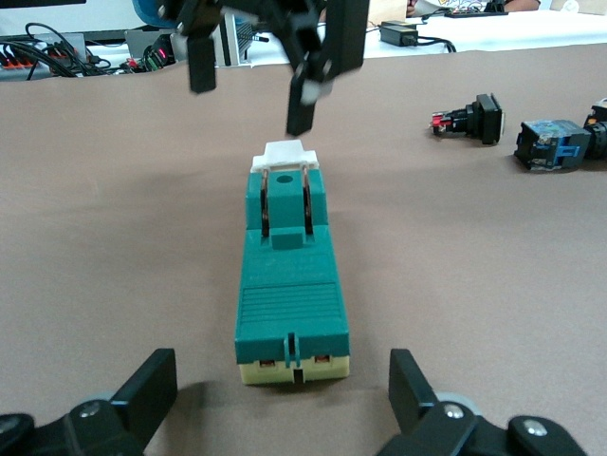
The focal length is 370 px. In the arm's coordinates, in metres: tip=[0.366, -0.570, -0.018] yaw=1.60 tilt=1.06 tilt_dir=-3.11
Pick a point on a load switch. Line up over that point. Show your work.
Load switch: at (289, 286)
Where the gripper would land: (283, 371)
Gap right in the image ≈ 0.004 m
Gap up in the image ≈ 0.014 m
Image right, in the arm's axes = (cos(yaw), sin(yaw)) = (cos(1.60), sin(1.60)) = (-0.029, 1.000)
Image up, in the arm's axes = (-sin(yaw), cos(yaw)) = (-1.000, -0.029)
Move = gap right × image right + gap up × image up = 0.004 × (-0.029, 1.000) + 0.014 × (-1.000, -0.029) = (-0.014, 0.004) m
New position = tip + move = (0.366, -0.570) + (-0.014, 0.004) = (0.352, -0.566) m
Length of the move = √((-0.014)² + 0.004²) = 0.015 m
Lined up before the move (within 0.02 m)? 0.015 < 0.02, so yes
